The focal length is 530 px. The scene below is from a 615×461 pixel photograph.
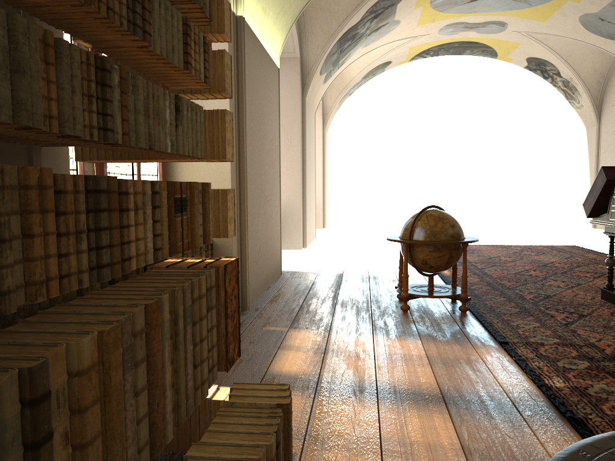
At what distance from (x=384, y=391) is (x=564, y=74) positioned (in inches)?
827

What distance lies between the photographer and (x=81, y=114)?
5.04 feet

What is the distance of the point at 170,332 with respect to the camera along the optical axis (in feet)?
6.99

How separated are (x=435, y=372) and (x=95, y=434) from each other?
12.6ft

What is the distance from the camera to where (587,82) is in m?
20.9

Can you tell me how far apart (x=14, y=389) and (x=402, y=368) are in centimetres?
421

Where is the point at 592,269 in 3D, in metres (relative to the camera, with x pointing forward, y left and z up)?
(10.82, -5.79, -0.57)

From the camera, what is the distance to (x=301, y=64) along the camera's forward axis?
1461cm

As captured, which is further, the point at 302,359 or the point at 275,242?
the point at 275,242

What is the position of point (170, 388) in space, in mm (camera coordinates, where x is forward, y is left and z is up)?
(2082, 534, -575)

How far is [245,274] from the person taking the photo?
7.42 metres

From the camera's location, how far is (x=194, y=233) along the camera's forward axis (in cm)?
233

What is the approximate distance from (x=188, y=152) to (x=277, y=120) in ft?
25.8

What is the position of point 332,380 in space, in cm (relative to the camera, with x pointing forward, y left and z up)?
(469, -22, -122)

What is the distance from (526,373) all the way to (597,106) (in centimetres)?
2019

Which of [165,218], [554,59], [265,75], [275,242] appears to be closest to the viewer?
[165,218]

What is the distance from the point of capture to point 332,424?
3808mm

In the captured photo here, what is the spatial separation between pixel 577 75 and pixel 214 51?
71.2 feet

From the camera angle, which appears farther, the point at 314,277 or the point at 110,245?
the point at 314,277

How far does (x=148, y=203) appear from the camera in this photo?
6.10ft

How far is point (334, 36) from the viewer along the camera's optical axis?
14.1 metres

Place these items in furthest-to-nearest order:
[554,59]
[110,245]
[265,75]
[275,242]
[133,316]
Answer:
[554,59]
[275,242]
[265,75]
[133,316]
[110,245]

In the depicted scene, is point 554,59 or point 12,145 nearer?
point 12,145
